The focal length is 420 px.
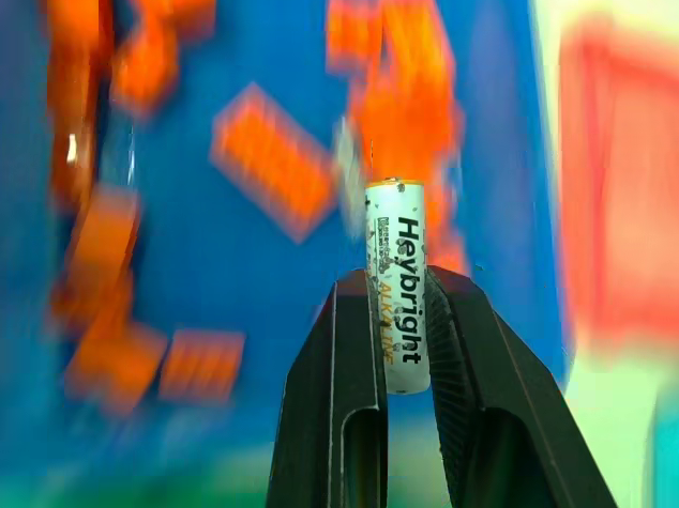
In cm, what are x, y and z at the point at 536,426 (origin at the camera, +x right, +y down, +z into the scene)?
(2.7, 2.4, 5.8)

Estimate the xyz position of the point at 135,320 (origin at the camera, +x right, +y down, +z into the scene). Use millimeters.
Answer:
(-86, 28, 177)

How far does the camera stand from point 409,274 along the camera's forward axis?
0.09m

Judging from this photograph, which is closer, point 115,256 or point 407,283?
point 407,283

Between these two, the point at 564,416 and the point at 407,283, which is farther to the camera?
the point at 407,283

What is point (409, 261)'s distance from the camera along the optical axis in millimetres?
91

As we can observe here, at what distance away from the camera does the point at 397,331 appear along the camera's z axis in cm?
8.9

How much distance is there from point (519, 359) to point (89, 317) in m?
0.16

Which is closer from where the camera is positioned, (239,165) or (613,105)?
(239,165)

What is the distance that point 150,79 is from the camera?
187 millimetres

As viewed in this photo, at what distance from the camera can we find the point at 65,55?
6.62 inches

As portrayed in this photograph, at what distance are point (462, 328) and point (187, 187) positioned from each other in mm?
160

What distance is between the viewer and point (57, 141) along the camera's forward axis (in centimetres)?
16.8

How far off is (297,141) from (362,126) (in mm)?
35

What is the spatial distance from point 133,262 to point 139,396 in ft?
0.18

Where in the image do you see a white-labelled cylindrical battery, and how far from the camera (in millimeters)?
(397, 286), 90 millimeters

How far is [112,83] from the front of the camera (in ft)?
0.59

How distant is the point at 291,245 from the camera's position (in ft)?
0.67
